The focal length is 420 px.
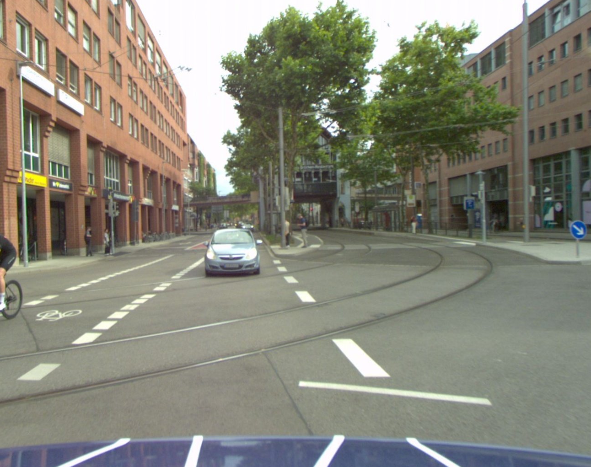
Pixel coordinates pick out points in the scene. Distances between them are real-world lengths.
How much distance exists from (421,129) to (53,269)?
104 ft

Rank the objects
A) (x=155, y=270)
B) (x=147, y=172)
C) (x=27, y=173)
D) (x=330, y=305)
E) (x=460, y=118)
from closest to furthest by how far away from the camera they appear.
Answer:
(x=330, y=305) → (x=155, y=270) → (x=27, y=173) → (x=460, y=118) → (x=147, y=172)

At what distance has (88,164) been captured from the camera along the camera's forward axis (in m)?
23.2

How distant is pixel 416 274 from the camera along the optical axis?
13734mm

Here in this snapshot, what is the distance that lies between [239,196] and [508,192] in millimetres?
41090

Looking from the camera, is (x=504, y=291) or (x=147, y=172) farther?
(x=147, y=172)

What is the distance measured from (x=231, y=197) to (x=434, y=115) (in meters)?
45.1

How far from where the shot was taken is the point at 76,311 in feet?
25.1

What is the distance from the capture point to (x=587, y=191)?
130 feet

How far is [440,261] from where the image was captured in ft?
59.5

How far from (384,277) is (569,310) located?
4.89m

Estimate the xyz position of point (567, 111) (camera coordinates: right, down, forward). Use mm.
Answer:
(21441, -10099, 40754)

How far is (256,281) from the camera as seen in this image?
1231cm

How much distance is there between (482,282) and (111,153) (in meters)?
26.6

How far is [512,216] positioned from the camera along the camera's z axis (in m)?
48.6

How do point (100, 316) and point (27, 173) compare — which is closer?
point (100, 316)

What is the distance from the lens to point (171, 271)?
15171 mm

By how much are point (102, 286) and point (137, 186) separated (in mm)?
26227

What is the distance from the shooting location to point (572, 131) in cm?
4033

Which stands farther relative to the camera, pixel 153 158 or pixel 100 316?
pixel 153 158

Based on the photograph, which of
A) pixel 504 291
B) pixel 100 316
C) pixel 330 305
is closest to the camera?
pixel 100 316

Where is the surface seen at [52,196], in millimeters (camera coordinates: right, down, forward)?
(-14628, -2221, 22269)

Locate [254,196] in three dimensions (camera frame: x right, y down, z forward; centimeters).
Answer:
(-793, -624, 7128)
